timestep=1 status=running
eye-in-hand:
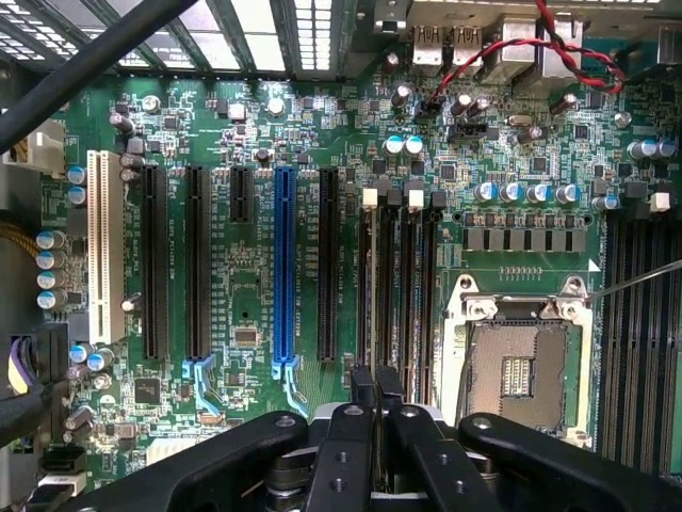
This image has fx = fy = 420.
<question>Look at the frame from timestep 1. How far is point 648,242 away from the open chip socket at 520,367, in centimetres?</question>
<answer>roughly 8.9 centimeters</answer>
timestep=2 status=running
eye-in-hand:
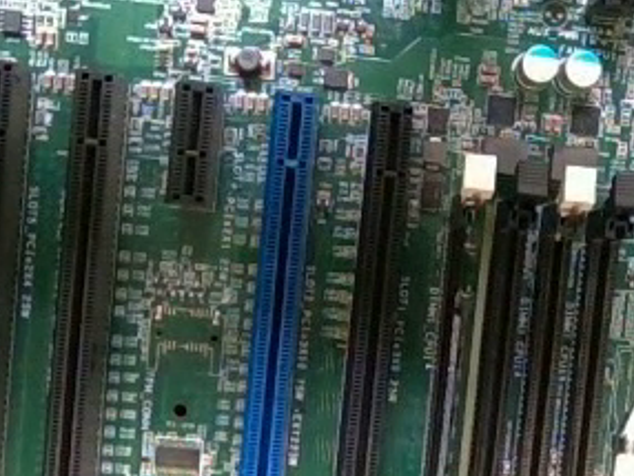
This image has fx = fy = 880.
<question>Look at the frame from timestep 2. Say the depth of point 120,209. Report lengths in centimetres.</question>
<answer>roughly 19.4 centimeters</answer>
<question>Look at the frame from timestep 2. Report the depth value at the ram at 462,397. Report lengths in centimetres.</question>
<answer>roughly 18.9 centimeters</answer>
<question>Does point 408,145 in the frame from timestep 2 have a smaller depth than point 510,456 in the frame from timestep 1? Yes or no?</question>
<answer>no</answer>
